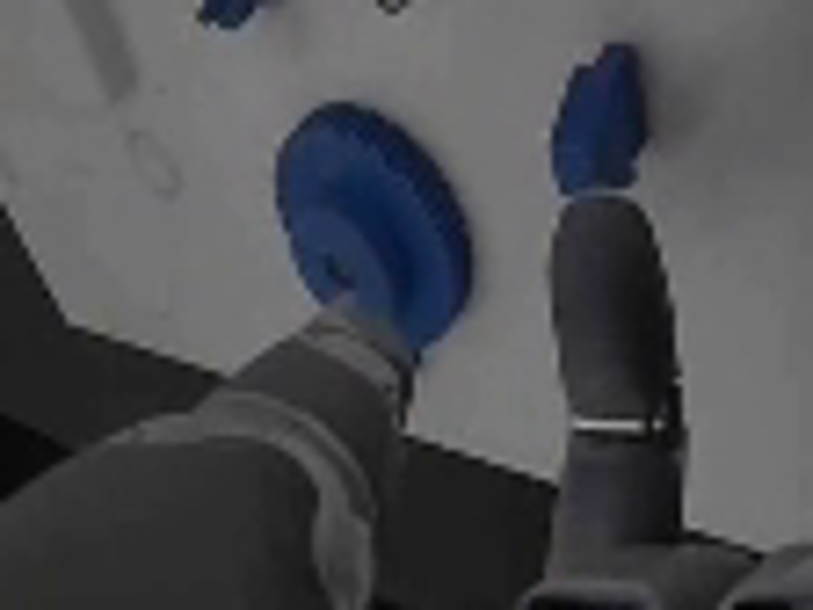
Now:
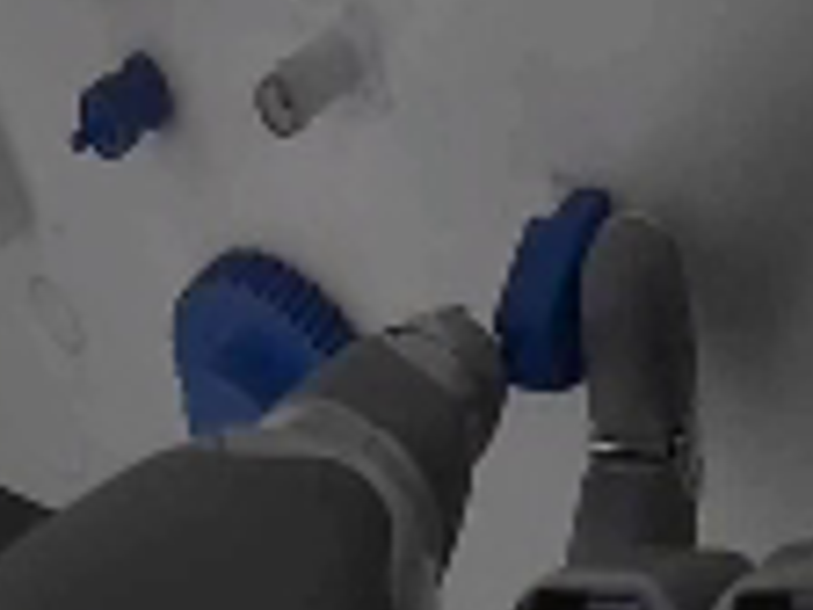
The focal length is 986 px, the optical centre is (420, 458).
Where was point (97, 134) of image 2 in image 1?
[219, 8]
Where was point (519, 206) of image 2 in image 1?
[570, 61]
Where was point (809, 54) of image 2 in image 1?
out of view
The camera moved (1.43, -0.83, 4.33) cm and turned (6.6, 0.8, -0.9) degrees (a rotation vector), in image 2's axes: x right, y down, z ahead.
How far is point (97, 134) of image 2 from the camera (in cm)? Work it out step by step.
Same point in image 1: (219, 8)
Lens distortion: too large to triangulate
Depth ≈ 18.1 cm
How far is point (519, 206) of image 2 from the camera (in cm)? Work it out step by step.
Same point in image 1: (570, 61)
Lens distortion: too large to triangulate
Depth ≈ 15.2 cm
